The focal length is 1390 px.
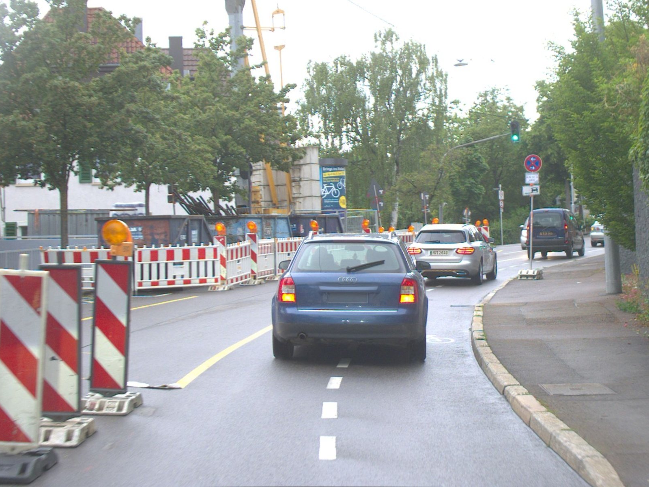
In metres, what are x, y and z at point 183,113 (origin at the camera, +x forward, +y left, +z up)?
(39.61, 4.01, 3.67)

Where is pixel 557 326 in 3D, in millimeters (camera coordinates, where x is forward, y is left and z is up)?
(19535, -3273, -1152)

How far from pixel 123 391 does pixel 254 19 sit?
3941cm

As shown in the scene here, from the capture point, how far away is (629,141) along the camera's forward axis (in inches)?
850

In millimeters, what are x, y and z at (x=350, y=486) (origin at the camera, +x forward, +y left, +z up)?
(8274, -152, -1438)

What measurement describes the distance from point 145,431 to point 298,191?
4124 centimetres

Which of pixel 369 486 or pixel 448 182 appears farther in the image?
pixel 448 182

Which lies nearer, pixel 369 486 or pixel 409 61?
pixel 369 486

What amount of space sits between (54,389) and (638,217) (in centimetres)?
1533

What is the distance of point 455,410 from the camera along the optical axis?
467 inches

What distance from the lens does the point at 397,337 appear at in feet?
47.3

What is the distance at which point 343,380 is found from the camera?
13.8 metres

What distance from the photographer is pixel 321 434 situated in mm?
10359

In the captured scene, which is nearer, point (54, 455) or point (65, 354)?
point (54, 455)

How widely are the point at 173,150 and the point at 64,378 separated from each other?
93.8ft

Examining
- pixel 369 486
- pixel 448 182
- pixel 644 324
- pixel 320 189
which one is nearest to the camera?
pixel 369 486

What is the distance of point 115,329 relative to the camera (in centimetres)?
1115

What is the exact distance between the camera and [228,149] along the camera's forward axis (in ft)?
131

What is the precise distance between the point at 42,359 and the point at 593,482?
11.1 feet

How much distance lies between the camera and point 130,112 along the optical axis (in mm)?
34684

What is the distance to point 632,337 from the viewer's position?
17648 mm

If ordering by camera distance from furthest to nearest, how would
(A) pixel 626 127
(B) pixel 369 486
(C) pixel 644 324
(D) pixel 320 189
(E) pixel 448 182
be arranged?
(E) pixel 448 182 → (D) pixel 320 189 → (A) pixel 626 127 → (C) pixel 644 324 → (B) pixel 369 486

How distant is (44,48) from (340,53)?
144ft
